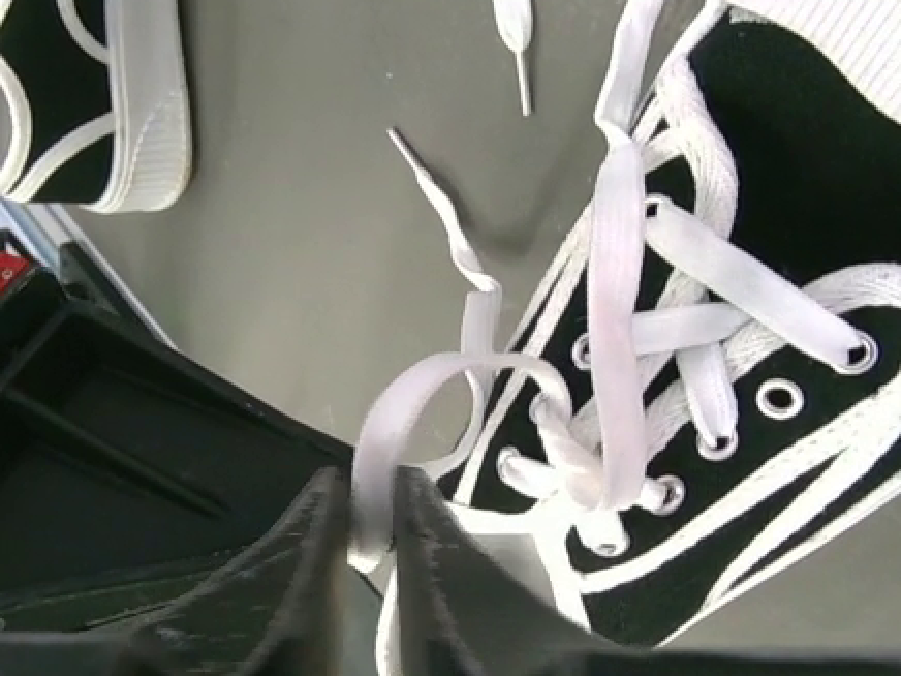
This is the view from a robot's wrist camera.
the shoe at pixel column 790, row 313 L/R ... right
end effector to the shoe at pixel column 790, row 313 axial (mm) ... 22
